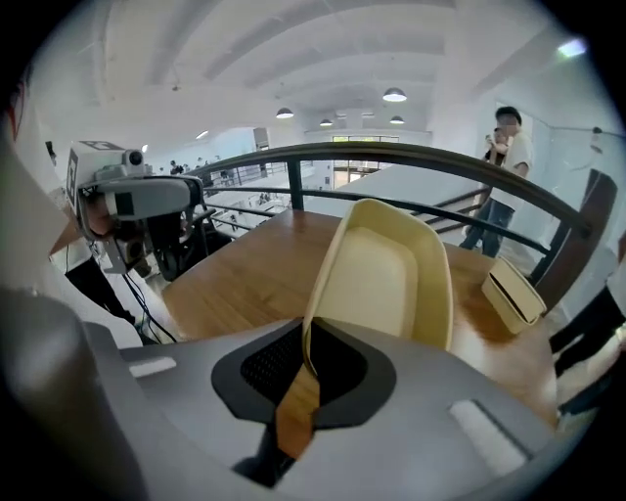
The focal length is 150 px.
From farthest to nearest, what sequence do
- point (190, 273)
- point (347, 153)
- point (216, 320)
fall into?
point (347, 153) > point (190, 273) > point (216, 320)

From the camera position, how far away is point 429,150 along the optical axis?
376 millimetres

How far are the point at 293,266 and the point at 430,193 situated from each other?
2.048m

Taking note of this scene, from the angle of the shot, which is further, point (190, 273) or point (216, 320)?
point (190, 273)

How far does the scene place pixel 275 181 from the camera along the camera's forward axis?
17.198ft

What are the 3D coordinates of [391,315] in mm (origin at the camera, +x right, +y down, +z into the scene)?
(84, 72, 139)

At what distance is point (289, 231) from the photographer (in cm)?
50.6

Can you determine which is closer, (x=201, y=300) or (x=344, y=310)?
(x=344, y=310)

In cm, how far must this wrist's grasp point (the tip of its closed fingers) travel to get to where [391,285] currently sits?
10.6

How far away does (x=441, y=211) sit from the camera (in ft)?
1.604

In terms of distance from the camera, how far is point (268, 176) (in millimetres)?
5181

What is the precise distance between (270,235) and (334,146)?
429 millimetres

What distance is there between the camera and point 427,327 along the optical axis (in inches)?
5.06

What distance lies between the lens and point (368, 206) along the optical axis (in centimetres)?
16.2

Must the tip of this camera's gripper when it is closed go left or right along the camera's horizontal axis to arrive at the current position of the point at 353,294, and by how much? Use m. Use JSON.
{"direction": "right", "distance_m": 0.048}

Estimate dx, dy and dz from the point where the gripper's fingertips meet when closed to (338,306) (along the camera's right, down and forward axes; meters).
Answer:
(0.032, 0.004, 0.031)

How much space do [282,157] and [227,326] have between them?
2.370 ft

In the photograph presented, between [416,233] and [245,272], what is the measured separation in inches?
14.19

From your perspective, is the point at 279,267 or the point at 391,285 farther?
the point at 279,267

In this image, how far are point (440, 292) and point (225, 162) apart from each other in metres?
1.209

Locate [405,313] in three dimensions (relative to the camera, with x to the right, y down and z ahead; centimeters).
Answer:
(10.3, 7.3, 14.2)

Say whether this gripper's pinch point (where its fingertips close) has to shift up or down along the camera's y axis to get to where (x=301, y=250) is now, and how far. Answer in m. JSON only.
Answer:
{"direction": "up", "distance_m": 0.047}

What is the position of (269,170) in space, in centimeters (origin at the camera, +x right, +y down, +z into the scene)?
(-164.8, -293.2, 513.7)

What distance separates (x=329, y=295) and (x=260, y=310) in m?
0.186

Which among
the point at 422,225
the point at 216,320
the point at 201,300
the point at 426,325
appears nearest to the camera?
the point at 426,325

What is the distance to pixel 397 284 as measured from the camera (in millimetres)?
153

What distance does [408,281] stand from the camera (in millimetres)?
156
